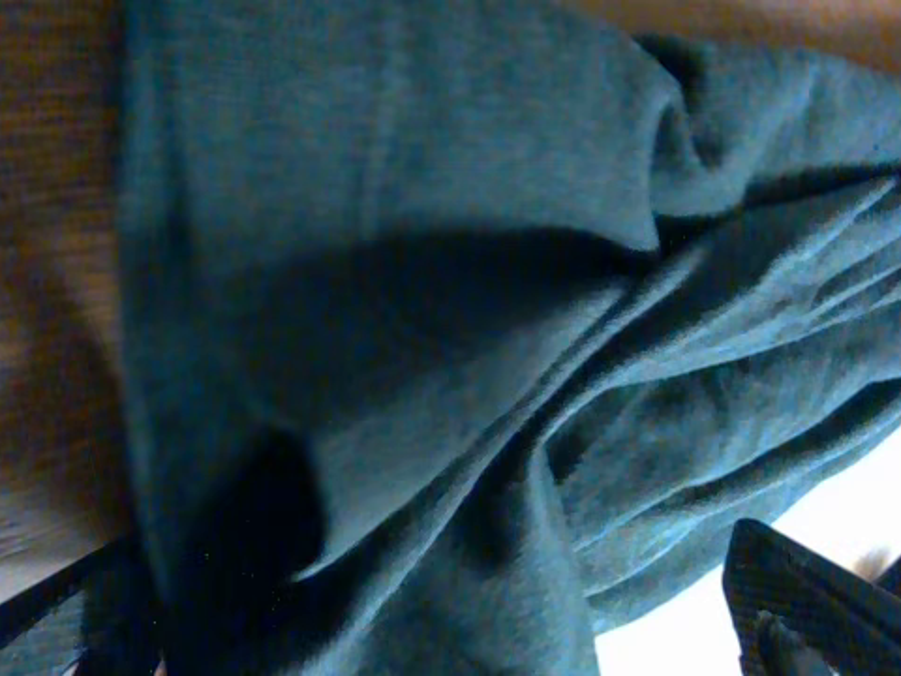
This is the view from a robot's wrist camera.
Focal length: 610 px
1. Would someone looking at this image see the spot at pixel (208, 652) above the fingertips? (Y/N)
N
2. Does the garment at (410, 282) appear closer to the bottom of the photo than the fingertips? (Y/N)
N
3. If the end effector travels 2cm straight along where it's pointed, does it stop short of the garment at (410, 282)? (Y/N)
N
